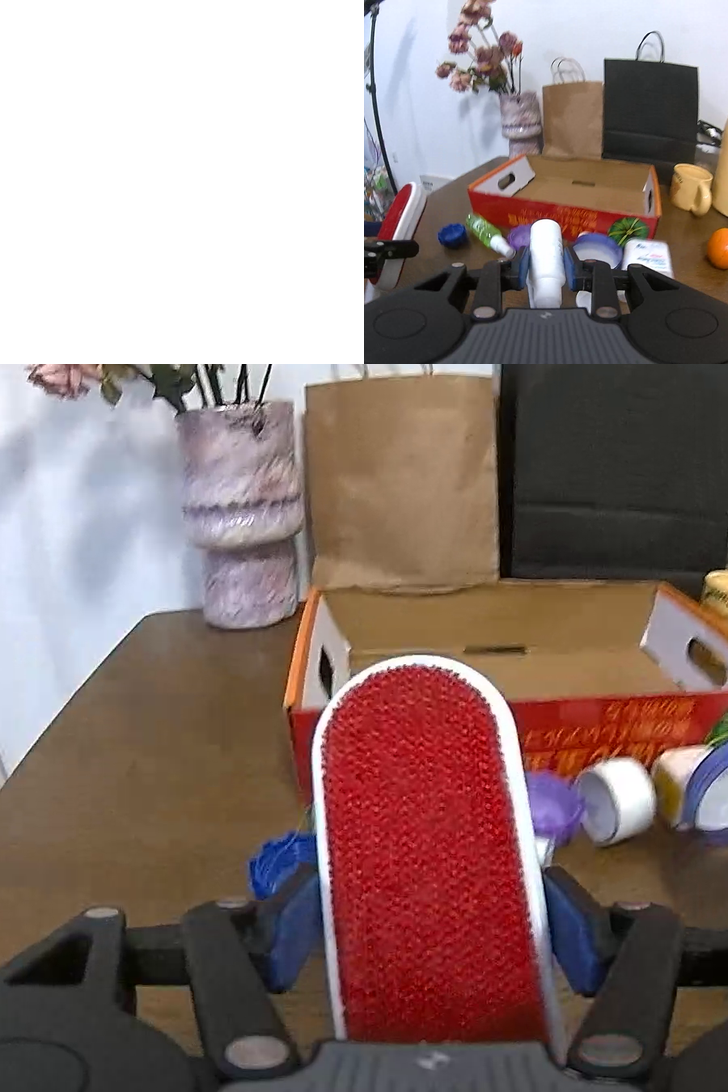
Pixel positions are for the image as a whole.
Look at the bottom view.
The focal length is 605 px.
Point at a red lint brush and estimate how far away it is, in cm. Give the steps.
Location: (433, 852)
Opposite edges: (317, 864), (534, 845)
Apparent span = sqrt((534 - 317)**2 + (864 - 845)**2) = 218 px
Real span ~ 4.6 cm
Depth = focal length * real span / apparent span = 605 * 4.6 / 218 = 12.8 cm
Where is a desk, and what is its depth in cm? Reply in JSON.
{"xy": [133, 756], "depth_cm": 41.0}
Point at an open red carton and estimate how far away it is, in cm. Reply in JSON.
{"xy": [521, 641], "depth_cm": 57.3}
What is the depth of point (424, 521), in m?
0.622
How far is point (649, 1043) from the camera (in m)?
0.061
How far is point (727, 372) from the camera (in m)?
0.518
